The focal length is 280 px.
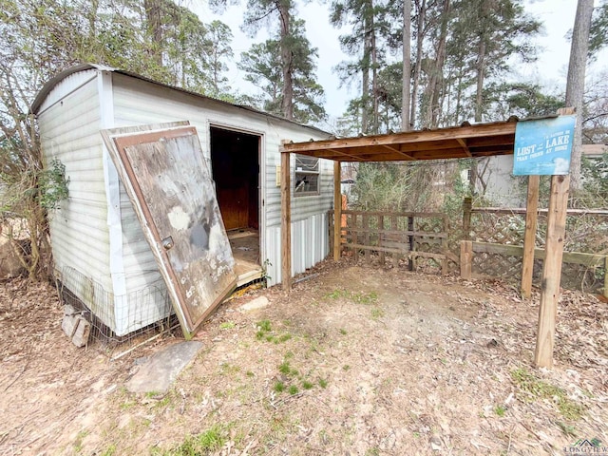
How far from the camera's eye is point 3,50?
13.2 feet

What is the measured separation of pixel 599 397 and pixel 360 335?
1.91m

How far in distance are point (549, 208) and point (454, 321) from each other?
5.49ft

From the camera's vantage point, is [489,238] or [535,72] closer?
[489,238]

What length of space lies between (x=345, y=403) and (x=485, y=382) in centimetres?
122

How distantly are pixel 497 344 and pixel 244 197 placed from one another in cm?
648

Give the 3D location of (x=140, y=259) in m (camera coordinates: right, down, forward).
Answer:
(-1.71, 0.33, 2.91)

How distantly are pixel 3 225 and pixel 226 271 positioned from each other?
3806mm

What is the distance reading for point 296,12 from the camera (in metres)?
9.90

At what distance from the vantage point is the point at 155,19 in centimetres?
614

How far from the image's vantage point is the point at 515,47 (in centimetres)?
982

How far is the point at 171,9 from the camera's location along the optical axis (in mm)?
6277

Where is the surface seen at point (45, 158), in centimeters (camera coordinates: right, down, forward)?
(-403, -109, 433)

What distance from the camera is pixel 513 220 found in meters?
4.77

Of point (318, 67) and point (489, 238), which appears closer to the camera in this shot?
point (489, 238)

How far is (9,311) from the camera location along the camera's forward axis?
3.85 m

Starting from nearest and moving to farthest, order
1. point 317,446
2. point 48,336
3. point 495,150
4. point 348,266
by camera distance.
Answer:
point 317,446 < point 48,336 < point 495,150 < point 348,266

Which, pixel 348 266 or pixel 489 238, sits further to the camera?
pixel 348 266

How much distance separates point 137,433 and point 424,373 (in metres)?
2.28

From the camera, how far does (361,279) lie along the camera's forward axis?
4867mm

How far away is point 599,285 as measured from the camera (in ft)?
13.1

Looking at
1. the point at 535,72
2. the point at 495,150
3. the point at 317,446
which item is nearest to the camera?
the point at 317,446

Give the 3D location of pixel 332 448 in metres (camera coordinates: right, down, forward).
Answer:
(0.19, 1.42, 1.79)
